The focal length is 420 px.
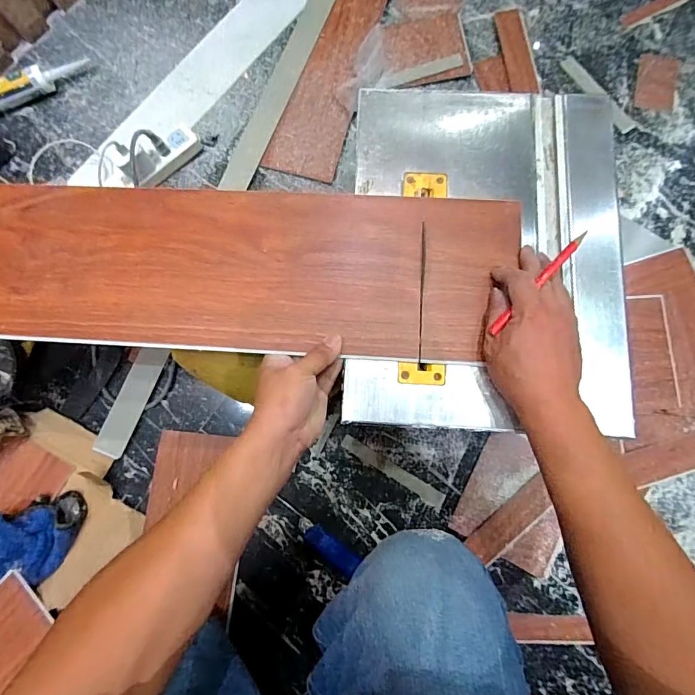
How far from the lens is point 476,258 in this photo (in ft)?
1.487

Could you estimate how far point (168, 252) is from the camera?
1.545ft

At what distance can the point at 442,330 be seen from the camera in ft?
1.438

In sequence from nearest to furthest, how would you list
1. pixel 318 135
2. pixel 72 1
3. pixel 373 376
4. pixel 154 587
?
pixel 154 587
pixel 373 376
pixel 318 135
pixel 72 1

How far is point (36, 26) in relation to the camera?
2.875 ft

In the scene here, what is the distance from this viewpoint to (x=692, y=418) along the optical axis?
26.64 inches

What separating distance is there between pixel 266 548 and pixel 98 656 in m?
0.424

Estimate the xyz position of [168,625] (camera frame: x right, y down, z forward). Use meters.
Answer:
(-0.131, 0.204, 0.311)

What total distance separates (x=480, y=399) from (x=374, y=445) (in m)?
0.308

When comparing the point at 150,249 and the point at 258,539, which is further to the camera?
the point at 258,539

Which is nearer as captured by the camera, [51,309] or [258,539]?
[51,309]

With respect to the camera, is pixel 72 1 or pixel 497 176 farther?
pixel 72 1

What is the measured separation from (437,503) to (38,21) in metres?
1.267

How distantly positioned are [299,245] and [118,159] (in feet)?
1.586

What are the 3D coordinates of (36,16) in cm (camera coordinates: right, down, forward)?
(-66.4, -70.9, 86.9)

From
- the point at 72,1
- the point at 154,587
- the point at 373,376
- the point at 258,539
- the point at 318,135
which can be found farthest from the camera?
the point at 72,1

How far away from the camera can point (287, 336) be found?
0.442m

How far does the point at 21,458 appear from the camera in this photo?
0.714 metres

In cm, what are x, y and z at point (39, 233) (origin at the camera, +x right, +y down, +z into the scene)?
(-36.1, -13.4, 48.3)

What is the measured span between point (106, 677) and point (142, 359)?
0.530 m

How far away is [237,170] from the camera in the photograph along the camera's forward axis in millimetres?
803

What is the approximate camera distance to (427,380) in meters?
0.437

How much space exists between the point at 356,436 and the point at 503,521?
0.881ft
